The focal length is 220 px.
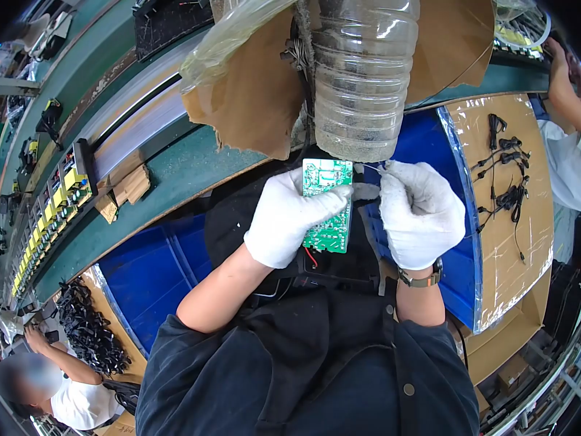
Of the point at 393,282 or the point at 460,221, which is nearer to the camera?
the point at 460,221

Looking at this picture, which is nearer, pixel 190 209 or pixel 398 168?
pixel 398 168

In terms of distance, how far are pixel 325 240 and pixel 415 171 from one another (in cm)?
10.5

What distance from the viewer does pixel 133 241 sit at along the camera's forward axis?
19.32 inches

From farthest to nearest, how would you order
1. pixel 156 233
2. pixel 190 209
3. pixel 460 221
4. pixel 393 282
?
pixel 190 209 → pixel 156 233 → pixel 393 282 → pixel 460 221

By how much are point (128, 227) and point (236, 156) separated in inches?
8.30

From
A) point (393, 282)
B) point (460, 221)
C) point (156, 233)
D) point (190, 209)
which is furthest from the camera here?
point (190, 209)

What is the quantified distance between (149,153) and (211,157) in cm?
10.5

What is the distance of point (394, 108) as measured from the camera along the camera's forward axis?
114 mm

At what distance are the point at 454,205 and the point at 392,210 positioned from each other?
53 millimetres

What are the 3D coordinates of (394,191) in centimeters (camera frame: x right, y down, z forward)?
(7.9, -2.1, 15.6)

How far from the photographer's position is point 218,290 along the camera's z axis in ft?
0.873

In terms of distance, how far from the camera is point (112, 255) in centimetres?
39.4

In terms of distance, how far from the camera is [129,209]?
0.939 ft

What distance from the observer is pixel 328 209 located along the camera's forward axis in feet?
0.589

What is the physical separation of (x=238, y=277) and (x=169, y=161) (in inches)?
7.41

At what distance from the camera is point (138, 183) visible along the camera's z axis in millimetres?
264

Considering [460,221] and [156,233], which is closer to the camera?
[460,221]

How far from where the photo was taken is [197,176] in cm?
27.6

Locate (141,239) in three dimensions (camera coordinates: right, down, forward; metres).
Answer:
(-0.421, 0.054, 0.524)

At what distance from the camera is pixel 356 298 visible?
30.1 cm

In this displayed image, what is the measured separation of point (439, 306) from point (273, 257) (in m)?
0.284

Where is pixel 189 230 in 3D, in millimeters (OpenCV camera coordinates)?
(-371, 44, 761)
